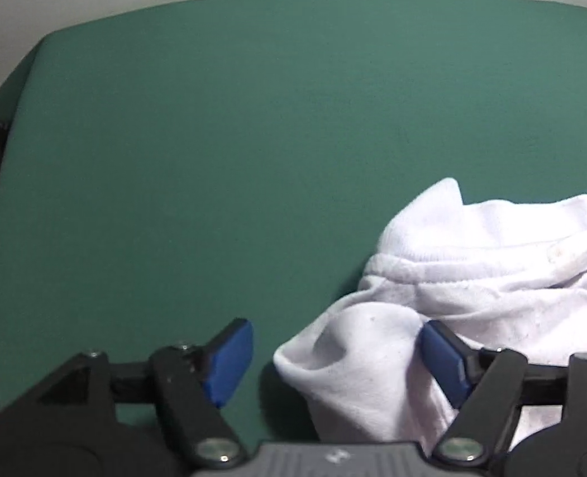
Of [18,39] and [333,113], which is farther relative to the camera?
[18,39]

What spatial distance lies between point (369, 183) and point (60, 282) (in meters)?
0.160

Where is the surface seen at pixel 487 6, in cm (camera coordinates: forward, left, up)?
(35.2, -19.7, 24.4)

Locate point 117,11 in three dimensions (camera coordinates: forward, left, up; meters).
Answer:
(0.297, 0.158, 0.191)

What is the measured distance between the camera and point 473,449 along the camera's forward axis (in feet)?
0.184

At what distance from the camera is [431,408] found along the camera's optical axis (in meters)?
0.125

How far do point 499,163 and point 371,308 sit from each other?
142mm

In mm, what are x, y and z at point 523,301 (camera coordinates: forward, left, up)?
(144, -89, -25)

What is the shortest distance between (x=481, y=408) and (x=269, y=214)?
0.465 feet

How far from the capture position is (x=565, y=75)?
29.4 centimetres

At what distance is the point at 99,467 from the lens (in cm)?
5.1

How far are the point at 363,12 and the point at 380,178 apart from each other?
0.192m

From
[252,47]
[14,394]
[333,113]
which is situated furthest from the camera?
[252,47]

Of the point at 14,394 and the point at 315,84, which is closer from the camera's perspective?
the point at 14,394

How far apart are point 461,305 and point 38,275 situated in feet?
0.614

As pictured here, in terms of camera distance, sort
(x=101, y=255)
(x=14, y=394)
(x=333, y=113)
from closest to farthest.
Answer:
(x=14, y=394)
(x=101, y=255)
(x=333, y=113)

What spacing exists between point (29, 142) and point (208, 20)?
0.166 m

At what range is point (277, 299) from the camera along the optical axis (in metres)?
0.173

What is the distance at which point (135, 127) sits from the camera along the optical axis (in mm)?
225

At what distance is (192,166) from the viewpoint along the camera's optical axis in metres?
0.210

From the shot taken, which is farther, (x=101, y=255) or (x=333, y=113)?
(x=333, y=113)

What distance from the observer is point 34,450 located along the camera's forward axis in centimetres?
5.2

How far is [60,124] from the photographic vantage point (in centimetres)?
22.5
